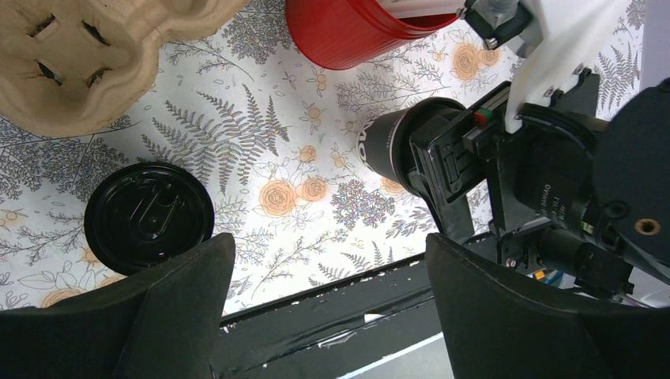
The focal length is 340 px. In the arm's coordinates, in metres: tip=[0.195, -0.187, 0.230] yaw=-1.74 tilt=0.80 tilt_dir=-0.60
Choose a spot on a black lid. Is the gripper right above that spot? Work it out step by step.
Black lid: pixel (149, 209)
Spot straight below the gripper: (249, 179)
Gap right in the picture ≈ -0.089 m
Gap up in the picture ≈ -0.015 m
Picture right, in the arm's axes = (cos(yaw), sin(yaw)) = (cos(-1.74), sin(-1.74)) = (-0.168, -0.986)
Picture up, in the arm's axes = (-sin(yaw), cos(yaw)) = (0.986, -0.168)
Move = gap right × picture right + gap up × picture up = -0.089 × (-0.168, -0.986) + (-0.015) × (0.986, -0.168) = (0.000, 0.090) m
Goal = tip + move = (0.195, -0.187) + (0.000, 0.090) = (0.195, -0.097) m
Distance to move = √(0.000² + 0.090²) = 0.090 m
Lined up (within 0.02 m)? 0.090 ≥ 0.02, so no
